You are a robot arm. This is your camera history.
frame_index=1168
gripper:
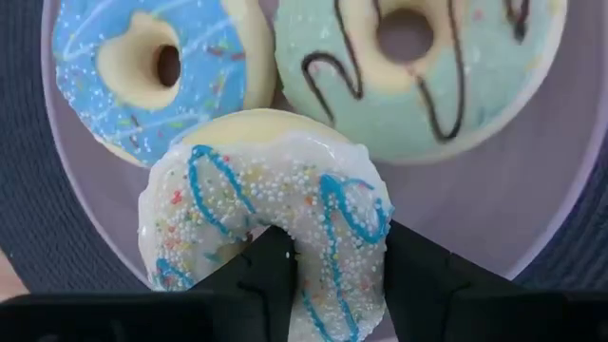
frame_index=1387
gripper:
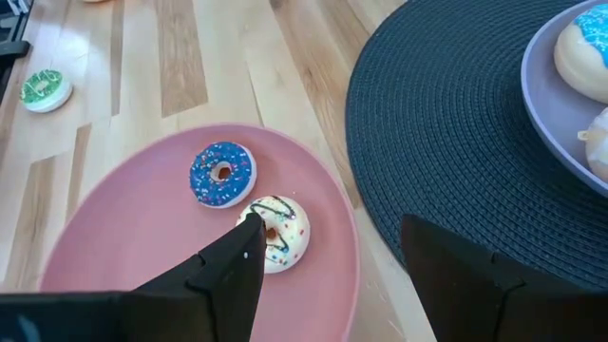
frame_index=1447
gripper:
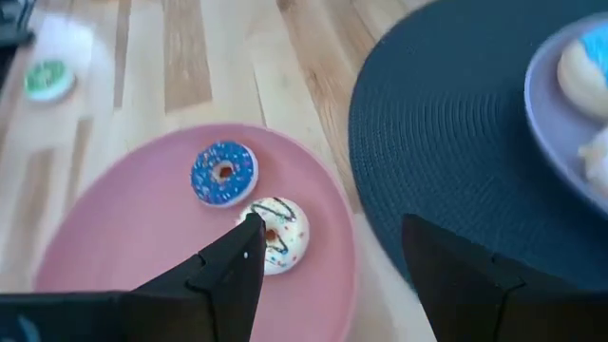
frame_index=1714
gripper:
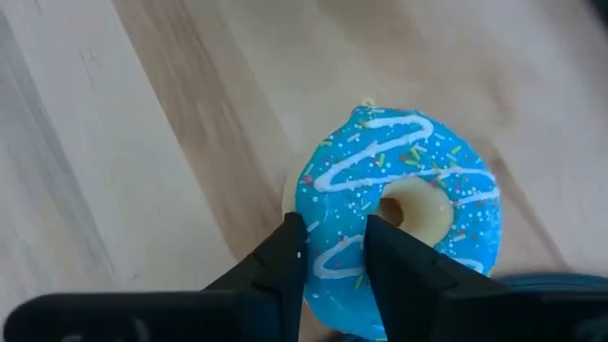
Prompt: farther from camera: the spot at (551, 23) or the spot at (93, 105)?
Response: the spot at (551, 23)

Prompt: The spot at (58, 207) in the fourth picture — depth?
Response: 11.8 centimetres

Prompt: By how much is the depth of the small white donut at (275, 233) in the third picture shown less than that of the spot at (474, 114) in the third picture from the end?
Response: 3.8 centimetres

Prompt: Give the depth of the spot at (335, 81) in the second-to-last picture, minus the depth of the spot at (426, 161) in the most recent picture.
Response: 17.3 centimetres

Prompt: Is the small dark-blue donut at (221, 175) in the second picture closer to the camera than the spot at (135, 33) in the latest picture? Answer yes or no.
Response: no

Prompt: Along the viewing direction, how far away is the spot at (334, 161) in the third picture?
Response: 23.3 centimetres

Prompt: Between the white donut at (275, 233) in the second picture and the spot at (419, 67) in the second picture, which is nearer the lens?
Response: the white donut at (275, 233) in the second picture

